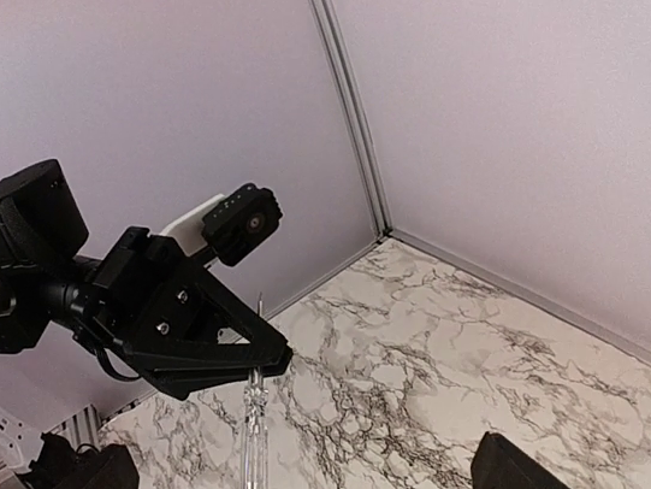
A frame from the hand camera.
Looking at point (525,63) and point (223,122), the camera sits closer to point (525,63).
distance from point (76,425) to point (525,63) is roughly 95.0 cm
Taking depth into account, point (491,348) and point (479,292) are 12.7 cm apart.
